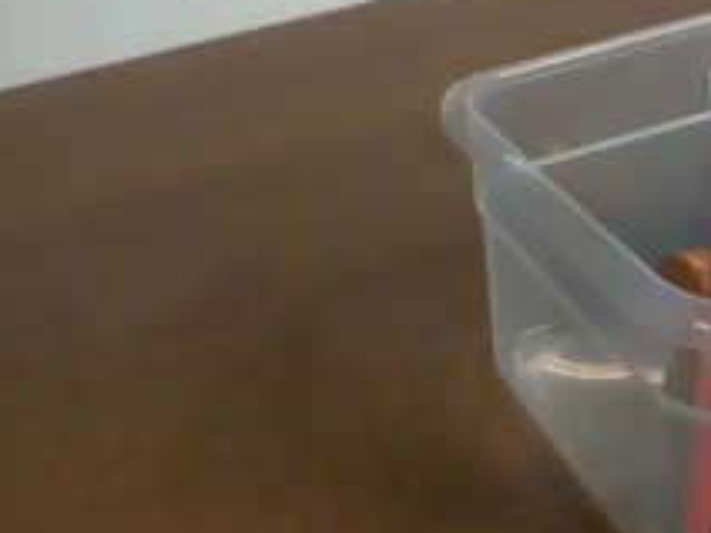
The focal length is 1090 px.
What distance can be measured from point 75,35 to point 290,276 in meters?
0.254

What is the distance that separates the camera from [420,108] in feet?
1.749

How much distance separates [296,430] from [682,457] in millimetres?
129

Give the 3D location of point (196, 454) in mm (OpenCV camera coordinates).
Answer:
(-52, 60, 354)

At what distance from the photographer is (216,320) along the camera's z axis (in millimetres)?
411

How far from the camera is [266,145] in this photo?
518 mm

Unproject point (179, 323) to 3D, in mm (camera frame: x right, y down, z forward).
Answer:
(-67, 21, 411)

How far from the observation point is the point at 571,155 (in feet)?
1.153

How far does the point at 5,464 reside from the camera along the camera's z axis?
356mm

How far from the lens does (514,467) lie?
34.3 centimetres

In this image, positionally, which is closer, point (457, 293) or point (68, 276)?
point (457, 293)

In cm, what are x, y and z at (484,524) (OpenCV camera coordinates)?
(3.5, 7.3, 32.6)

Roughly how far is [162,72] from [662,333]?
41.0cm

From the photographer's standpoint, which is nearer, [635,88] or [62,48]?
[635,88]

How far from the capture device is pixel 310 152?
0.509 metres

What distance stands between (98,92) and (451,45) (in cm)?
19.2

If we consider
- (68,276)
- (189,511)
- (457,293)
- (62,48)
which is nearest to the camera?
(189,511)

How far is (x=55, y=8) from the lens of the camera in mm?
586

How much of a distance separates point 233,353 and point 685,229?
15.9 cm

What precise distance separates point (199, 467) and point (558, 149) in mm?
150

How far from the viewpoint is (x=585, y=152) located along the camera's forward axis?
35.3 cm

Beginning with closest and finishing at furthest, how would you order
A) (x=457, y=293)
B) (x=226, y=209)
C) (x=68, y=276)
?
(x=457, y=293), (x=68, y=276), (x=226, y=209)

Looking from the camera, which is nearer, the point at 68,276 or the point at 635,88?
the point at 635,88
